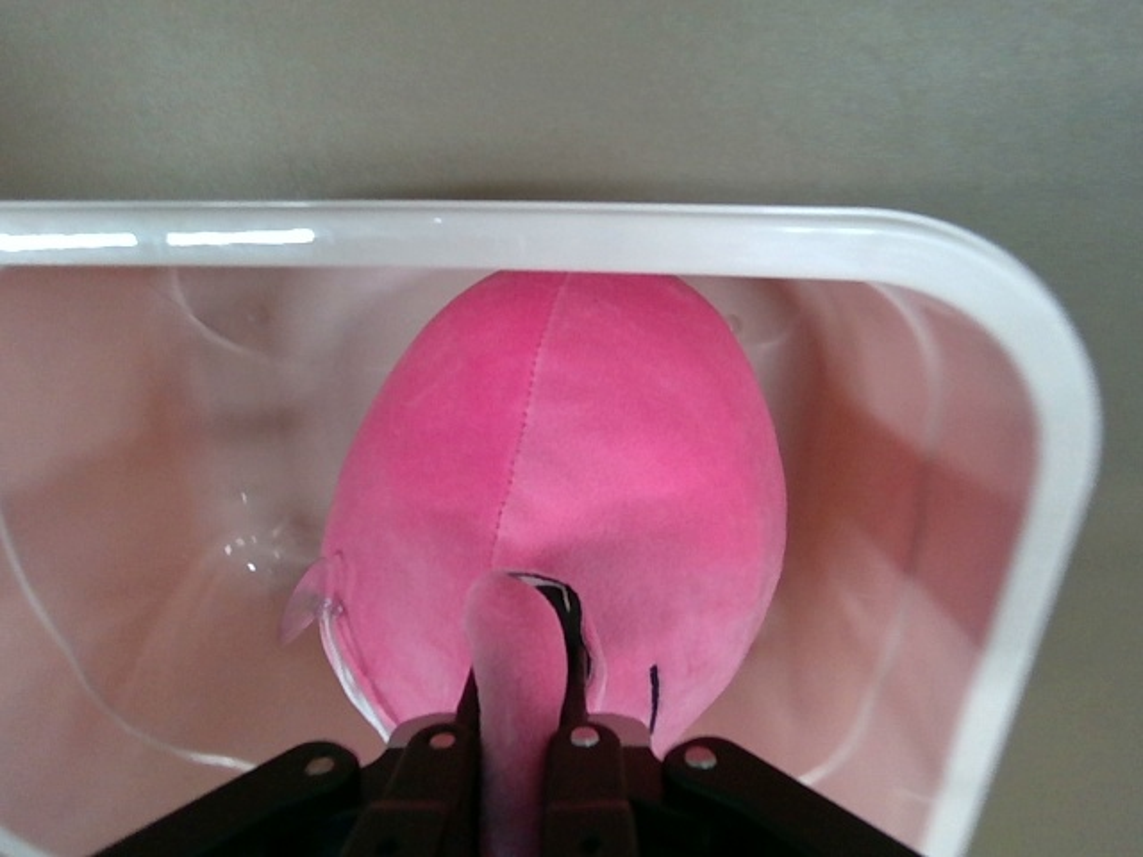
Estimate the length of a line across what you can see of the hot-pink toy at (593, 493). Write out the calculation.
Physical size: about 14.2 cm
Endpoints: (360, 708), (743, 356)
Apparent size = sqrt((743 - 360)^2 + (708 - 356)^2) = 520 px
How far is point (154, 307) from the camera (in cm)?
28.6
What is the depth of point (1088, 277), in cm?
26.8
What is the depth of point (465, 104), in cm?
25.8
